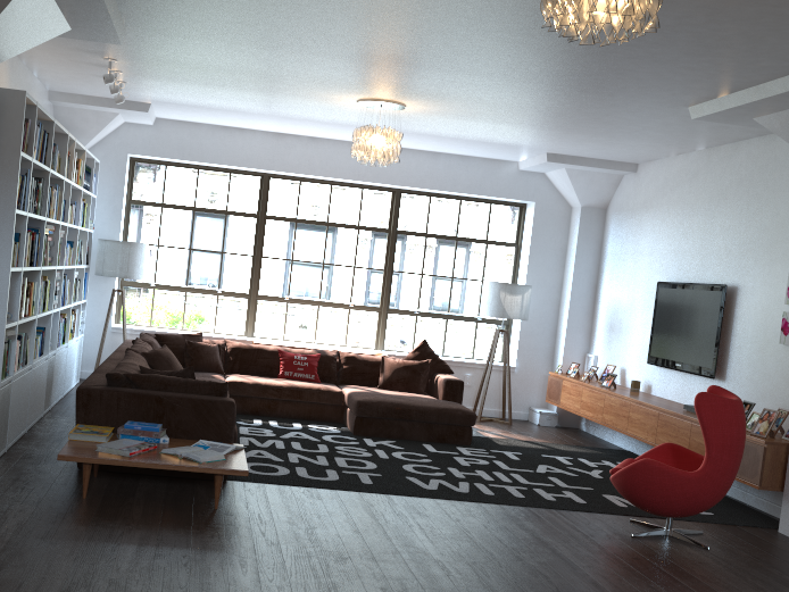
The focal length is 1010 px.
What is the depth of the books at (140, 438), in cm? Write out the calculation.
Edges: (118, 437), (169, 437)
Actual span ≈ 33.2 cm
Apparent span = 169 - 118 = 51 px
Depth = focal length × actual span / apparent span = 1010 × 33.2 / 51 = 657.5 cm
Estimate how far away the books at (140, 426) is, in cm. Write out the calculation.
Edges: (123, 425), (162, 428)
Actual span ≈ 25.4 cm
Apparent span = √((162 - 123)² + (428 - 425)²) = 39 px
Depth = focal length × actual span / apparent span = 1010 × 25.4 / 39 = 657.8 cm
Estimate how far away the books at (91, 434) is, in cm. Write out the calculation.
Edges: (69, 431), (113, 436)
Actual span ≈ 27.8 cm
Apparent span = √((113 - 69)² + (436 - 431)²) = 44 px
Depth = focal length × actual span / apparent span = 1010 × 27.8 / 44 = 638.1 cm
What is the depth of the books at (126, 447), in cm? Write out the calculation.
Edges: (96, 447), (156, 447)
Actual span ≈ 36.3 cm
Apparent span = 156 - 96 = 60 px
Depth = focal length × actual span / apparent span = 1010 × 36.3 / 60 = 611.0 cm
